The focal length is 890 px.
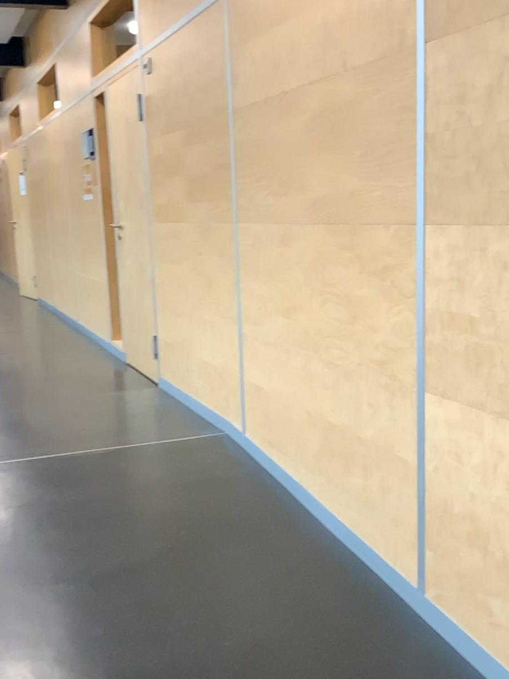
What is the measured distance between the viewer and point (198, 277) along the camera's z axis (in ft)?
15.1

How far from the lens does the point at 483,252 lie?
2.34m

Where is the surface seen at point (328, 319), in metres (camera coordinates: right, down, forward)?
(0.27, -0.07, 3.24)

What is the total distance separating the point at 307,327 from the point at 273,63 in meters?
1.05

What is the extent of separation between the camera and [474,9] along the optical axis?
2.27m

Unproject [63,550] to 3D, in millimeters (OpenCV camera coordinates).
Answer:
(-700, 773, 3236)

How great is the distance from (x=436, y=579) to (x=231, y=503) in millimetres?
1133

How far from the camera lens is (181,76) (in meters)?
4.65

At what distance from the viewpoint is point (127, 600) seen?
9.45 ft

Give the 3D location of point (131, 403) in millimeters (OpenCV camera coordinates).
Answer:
(-683, 353, 4906)

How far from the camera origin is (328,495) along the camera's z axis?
131 inches

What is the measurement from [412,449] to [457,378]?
1.03 feet

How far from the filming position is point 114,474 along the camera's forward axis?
3.99 metres

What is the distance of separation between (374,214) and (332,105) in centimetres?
45

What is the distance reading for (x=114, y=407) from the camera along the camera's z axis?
16.1ft

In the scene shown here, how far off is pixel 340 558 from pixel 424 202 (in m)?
1.34

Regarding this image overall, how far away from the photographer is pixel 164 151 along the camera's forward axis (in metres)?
4.92
